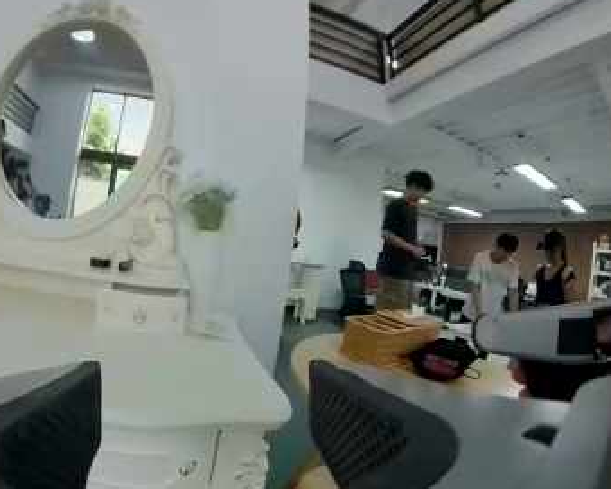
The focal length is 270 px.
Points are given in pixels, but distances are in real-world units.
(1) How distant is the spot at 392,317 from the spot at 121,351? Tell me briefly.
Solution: Close to 25.9 inches.
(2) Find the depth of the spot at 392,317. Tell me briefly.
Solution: It's 29.6 inches away.
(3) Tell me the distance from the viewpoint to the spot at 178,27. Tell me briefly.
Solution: About 23.6 inches from the camera.
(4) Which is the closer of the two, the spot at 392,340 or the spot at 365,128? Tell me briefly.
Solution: The spot at 392,340 is closer to the camera.
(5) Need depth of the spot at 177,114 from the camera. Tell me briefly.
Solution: It's 24.5 inches away.
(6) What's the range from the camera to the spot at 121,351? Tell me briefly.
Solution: About 12.9 inches.
